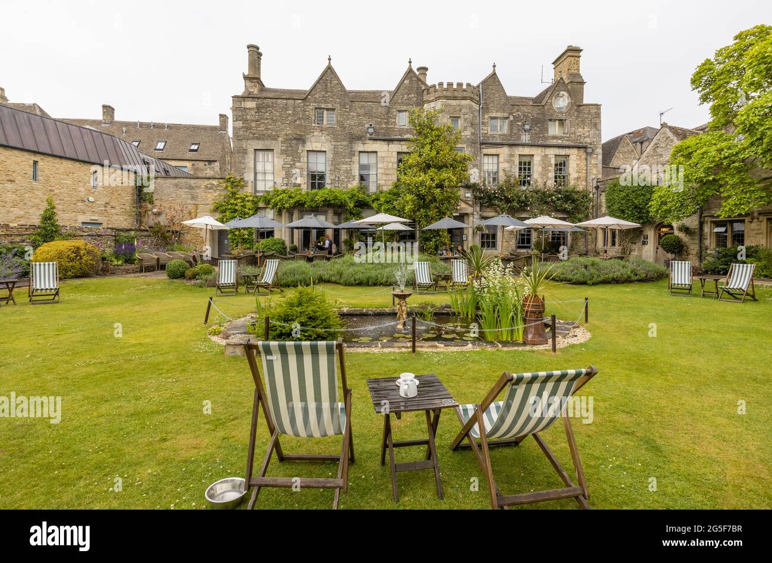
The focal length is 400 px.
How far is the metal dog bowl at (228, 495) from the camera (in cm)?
293.6
